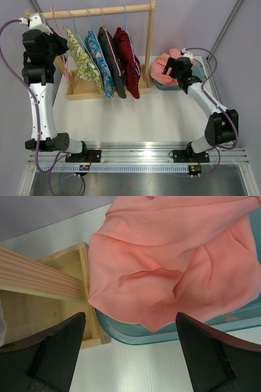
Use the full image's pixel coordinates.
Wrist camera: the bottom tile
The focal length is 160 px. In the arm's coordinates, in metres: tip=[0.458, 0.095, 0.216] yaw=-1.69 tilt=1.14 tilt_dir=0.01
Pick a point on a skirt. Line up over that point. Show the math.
Skirt: pixel (163, 265)
Where the gripper would land: (153, 325)
Gap right in the image: about 0.023 m
Gap up in the image: about 0.107 m
Image right, in the arm's axes = (cos(yaw), sin(yaw)) = (cos(-1.69), sin(-1.69)) = (-0.119, -0.993)
Image up, in the arm's axes = (-sin(yaw), cos(yaw)) = (0.993, -0.119)
Move = gap right * image right + gap up * image up = 0.023 * (-0.119, -0.993) + 0.107 * (0.993, -0.119) = (0.104, -0.036) m
New position = tip + move = (0.458, 0.095) + (0.104, -0.036) = (0.562, 0.059) m
Length of the move = sqrt(0.104^2 + (-0.036)^2) = 0.110 m
Lined up already (within 0.02 m)? 0.110 >= 0.02, so no
